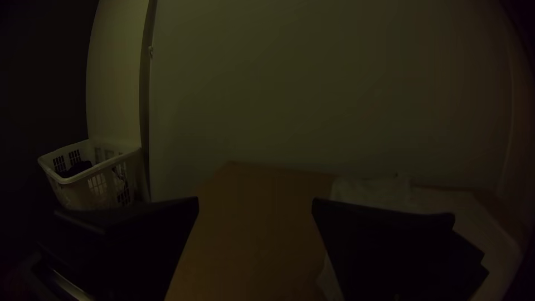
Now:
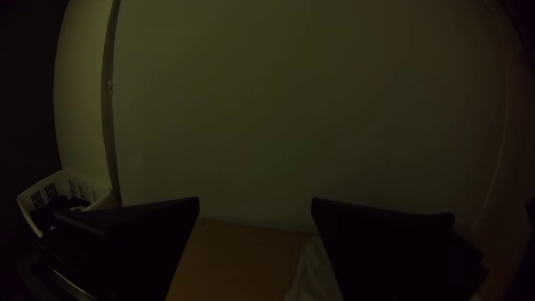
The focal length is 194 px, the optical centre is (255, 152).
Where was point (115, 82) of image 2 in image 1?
[157, 42]
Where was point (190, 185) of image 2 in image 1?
[223, 126]
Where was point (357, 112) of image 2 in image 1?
[370, 56]
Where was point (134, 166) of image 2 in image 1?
[168, 114]
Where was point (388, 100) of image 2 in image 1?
[396, 47]
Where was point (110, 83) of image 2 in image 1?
[151, 44]
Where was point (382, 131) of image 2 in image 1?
[395, 73]
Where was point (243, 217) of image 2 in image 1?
[273, 157]
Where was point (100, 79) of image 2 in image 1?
[140, 43]
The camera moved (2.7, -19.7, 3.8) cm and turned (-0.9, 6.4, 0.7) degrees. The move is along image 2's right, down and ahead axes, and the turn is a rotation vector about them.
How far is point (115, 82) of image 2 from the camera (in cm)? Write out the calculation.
Match in image 1: (157, 42)
Lens distortion: too large to triangulate
Depth ≈ 50.1 cm
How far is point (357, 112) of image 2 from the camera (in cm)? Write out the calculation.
Match in image 1: (370, 56)
Lens distortion: too large to triangulate
Depth ≈ 43.7 cm
